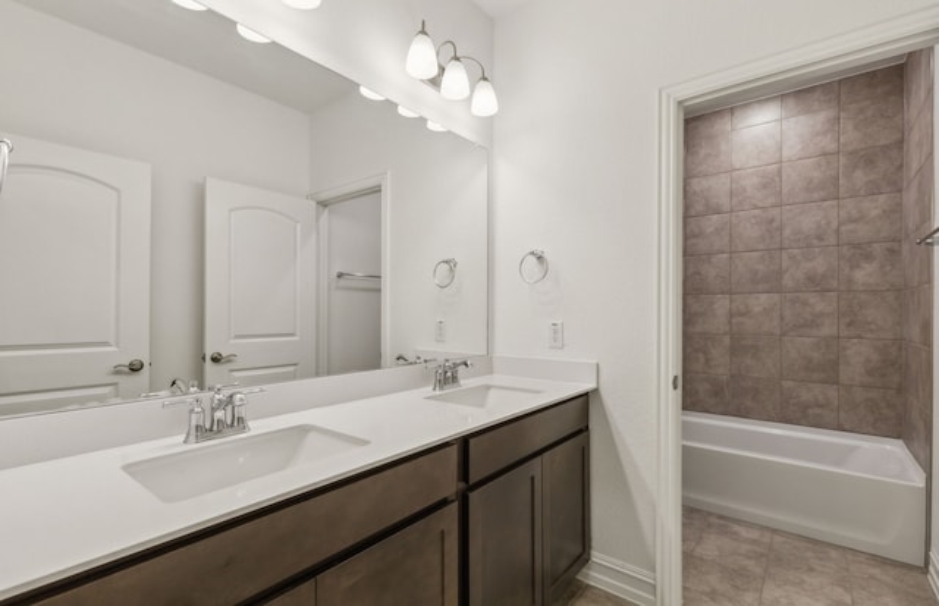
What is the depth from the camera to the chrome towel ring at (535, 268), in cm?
214.3
